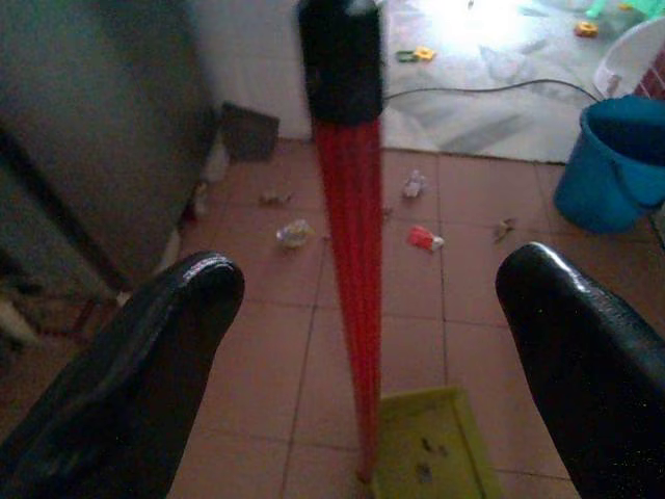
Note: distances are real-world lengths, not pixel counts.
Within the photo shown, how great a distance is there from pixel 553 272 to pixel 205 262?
0.234 ft

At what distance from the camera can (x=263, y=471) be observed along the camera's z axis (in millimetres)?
744

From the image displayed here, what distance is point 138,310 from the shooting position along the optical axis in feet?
0.23

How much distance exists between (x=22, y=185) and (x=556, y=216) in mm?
1134

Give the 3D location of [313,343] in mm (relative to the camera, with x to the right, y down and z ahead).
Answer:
(-47, 201, 884)

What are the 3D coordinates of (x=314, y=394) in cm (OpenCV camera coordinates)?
(-4.2, 28.6, 82.2)

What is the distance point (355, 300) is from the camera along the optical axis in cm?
19.2

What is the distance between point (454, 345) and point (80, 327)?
2.540 feet

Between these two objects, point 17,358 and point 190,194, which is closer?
point 17,358

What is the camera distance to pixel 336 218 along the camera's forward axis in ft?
0.48

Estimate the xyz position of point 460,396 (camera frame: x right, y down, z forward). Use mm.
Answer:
(237, 284, 803)

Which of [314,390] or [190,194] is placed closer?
[314,390]

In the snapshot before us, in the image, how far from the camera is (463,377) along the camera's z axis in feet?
2.77

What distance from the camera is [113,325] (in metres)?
0.07

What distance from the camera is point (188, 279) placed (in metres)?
0.08

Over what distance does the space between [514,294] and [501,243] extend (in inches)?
39.73

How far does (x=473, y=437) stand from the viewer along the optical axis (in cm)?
76.4

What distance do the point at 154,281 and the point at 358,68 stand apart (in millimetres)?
67

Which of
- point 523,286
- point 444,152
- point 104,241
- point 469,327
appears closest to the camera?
point 523,286

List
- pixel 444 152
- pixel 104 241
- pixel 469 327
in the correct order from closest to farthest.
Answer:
pixel 104 241 < pixel 469 327 < pixel 444 152

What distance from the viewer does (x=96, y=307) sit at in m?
0.91

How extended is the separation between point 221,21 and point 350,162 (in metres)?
1.09

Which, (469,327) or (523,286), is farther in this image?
(469,327)
